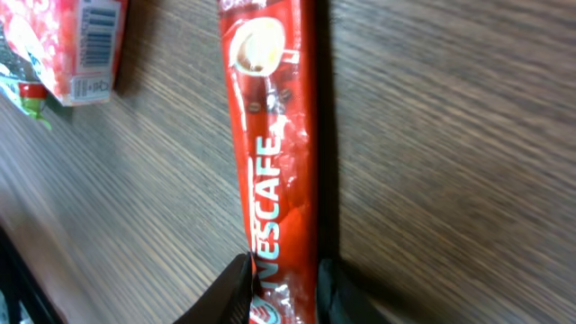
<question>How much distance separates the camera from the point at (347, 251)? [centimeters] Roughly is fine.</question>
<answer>about 9 cm</answer>
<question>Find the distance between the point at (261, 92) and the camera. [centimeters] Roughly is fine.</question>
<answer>about 8 cm</answer>
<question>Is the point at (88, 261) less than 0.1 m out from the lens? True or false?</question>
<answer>false</answer>
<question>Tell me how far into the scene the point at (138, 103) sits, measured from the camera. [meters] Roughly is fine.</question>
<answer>about 0.14 m</answer>
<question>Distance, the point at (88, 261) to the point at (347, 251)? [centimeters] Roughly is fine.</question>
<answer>about 21 cm</answer>
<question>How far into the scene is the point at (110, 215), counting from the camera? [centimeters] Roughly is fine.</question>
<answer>about 18 cm</answer>
